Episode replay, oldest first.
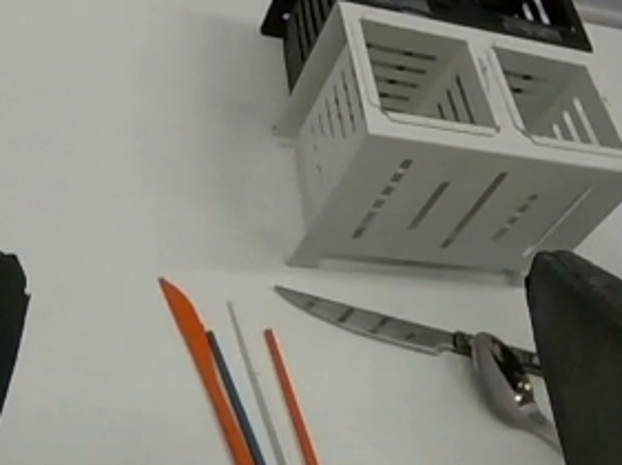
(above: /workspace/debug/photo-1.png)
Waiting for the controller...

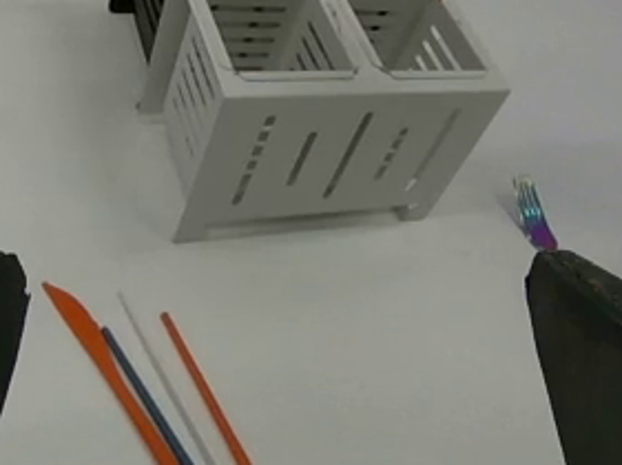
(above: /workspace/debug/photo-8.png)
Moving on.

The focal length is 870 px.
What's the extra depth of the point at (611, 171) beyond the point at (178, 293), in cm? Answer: Around 20.5 cm, I think.
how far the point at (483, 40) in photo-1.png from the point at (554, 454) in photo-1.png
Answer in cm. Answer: About 25.8 cm, straight-line.
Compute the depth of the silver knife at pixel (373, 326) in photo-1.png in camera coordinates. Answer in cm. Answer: Roughly 54.3 cm from the viewpoint.
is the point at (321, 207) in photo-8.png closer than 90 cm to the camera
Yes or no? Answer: Yes
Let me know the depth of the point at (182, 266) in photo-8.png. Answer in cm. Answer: 52.6 cm.
